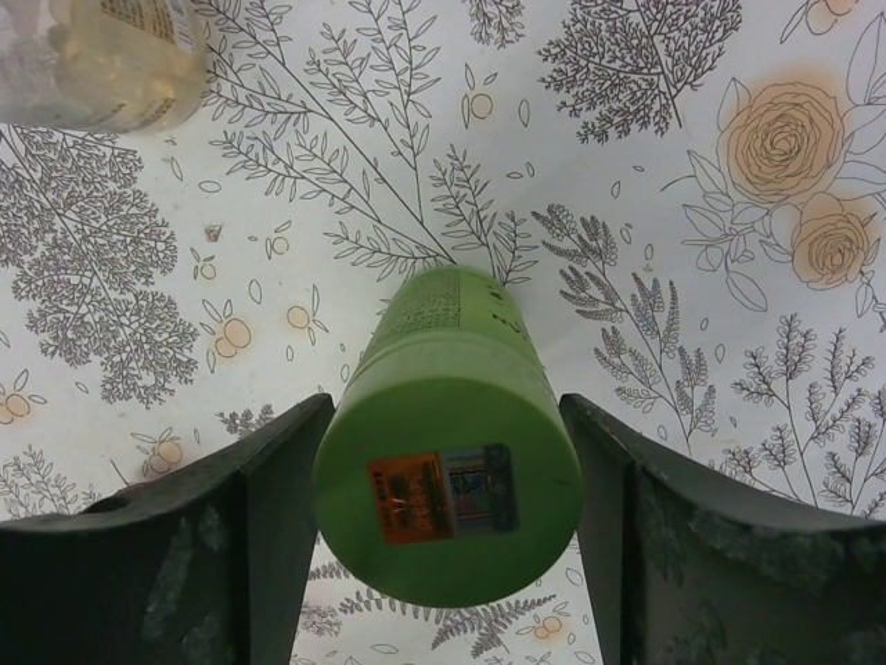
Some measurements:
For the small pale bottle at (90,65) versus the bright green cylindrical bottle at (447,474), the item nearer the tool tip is the bright green cylindrical bottle.
